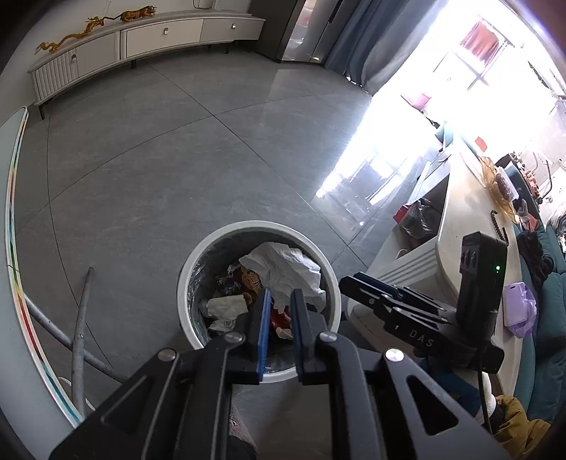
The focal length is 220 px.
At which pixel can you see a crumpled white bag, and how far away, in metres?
[283, 269], 0.350 metres

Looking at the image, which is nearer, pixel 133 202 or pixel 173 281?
pixel 173 281

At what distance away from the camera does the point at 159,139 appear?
68.7 cm

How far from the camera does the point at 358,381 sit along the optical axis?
0.180 ft

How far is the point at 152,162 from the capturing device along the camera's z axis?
24.92 inches

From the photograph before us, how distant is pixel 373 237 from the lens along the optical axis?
2.561 feet

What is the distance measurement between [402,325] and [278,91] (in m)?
1.378

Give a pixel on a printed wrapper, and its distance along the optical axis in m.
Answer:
(226, 306), 0.371 m

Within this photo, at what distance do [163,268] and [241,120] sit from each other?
0.719m

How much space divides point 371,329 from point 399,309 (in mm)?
333

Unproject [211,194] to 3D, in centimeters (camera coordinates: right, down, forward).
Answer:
(-21.5, -13.6, 64.9)

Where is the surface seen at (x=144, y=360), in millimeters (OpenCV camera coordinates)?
(-328, 296, 389)

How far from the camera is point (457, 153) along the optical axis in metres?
0.536

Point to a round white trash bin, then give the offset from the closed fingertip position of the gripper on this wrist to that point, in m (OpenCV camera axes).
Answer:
[198, 262], offset (-0.118, 0.000, 0.167)

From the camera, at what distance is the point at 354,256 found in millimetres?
712

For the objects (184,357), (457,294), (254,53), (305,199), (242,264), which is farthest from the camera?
(254,53)

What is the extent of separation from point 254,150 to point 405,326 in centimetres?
80.2

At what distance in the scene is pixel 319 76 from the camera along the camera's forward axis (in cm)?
149.5

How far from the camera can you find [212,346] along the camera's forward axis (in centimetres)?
7.1

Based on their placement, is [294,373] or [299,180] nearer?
[294,373]
